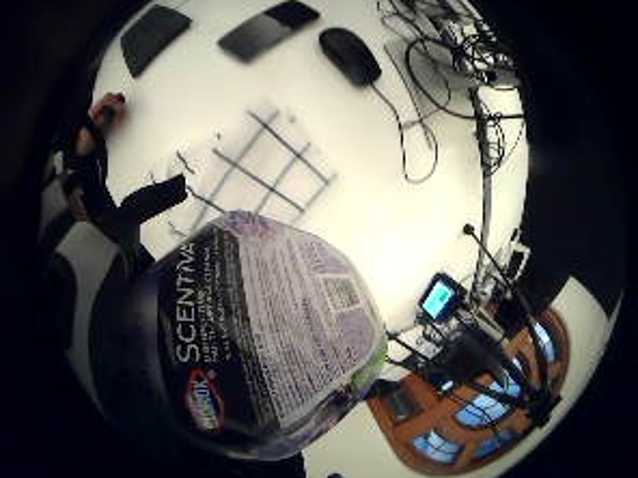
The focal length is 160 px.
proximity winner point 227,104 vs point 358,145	point 227,104
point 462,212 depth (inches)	14
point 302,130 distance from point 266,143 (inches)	2
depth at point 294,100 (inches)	7
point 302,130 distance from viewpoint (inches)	7
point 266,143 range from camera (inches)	7
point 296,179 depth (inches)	8
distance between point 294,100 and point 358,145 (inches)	4
